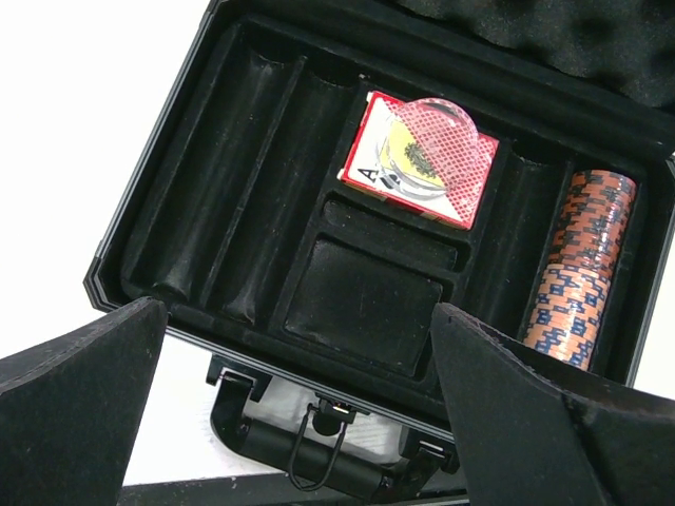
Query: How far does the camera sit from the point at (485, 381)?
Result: ~10.3 centimeters.
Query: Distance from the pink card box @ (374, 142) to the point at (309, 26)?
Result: ~8.3 centimeters.
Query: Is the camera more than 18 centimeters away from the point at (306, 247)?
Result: Yes.
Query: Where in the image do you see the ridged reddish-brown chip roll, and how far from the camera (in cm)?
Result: (582, 265), 28.9 centimeters
